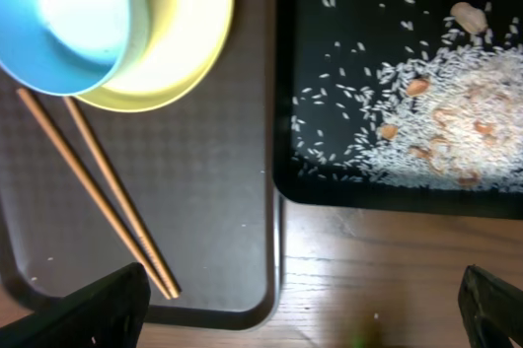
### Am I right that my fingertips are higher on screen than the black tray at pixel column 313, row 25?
no

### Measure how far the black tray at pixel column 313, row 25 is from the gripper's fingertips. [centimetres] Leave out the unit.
22.0

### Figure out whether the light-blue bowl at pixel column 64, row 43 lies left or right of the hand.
left

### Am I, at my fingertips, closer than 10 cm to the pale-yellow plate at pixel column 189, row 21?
no

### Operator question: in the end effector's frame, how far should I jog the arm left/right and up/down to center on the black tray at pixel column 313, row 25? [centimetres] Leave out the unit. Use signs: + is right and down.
0.9, -7.5

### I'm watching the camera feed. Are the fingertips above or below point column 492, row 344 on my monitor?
above

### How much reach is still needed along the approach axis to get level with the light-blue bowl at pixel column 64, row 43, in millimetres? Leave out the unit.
217

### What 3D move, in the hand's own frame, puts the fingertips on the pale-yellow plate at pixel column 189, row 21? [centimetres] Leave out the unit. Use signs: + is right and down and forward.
-9.0, -7.8, 21.2

